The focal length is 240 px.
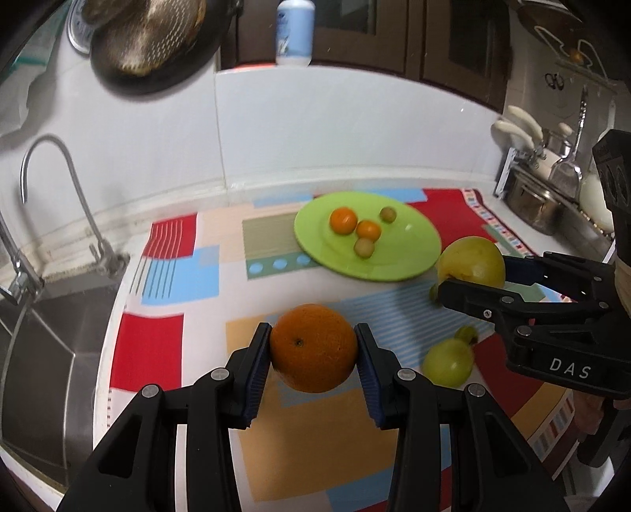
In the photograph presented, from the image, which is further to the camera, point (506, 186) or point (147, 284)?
point (506, 186)

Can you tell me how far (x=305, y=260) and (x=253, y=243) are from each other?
0.272ft

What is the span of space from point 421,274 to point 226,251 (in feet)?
0.89

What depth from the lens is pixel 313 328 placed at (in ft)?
0.32

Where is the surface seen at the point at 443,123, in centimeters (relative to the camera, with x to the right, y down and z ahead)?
(27.8, -30.7, 39.4)

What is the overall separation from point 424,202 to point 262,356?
461mm

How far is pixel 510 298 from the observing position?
9.1 centimetres

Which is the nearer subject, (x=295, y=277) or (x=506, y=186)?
(x=295, y=277)

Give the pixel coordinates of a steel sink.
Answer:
(43, 338)

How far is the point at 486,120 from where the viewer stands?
39.9 cm

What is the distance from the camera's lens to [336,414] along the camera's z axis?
0.575 feet

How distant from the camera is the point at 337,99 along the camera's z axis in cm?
32.8

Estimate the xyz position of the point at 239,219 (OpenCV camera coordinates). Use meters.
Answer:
(-0.120, -0.078, 0.377)

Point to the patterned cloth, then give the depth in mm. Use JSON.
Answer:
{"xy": [166, 260], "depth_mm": 303}

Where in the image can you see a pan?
(150,43)

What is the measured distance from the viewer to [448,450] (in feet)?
0.46

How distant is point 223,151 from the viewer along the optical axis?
0.34 metres

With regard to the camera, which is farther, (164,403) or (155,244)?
(155,244)

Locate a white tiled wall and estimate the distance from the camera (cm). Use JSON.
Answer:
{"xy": [316, 129], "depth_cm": 36.0}

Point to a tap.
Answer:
(79, 192)

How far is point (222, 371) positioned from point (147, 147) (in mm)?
393

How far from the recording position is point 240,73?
26.1cm
